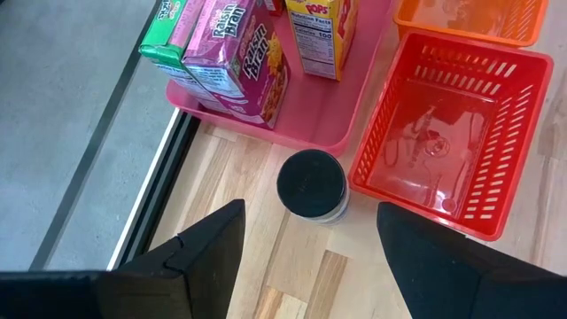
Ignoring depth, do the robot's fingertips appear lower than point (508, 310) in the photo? nope
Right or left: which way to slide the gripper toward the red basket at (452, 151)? right
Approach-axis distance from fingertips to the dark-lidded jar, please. 7.0cm
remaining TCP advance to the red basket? 16.1cm
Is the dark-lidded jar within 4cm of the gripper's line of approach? yep
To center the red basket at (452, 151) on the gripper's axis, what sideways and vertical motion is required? 14.7cm right, 2.7cm down
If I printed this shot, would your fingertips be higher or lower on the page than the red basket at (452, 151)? lower
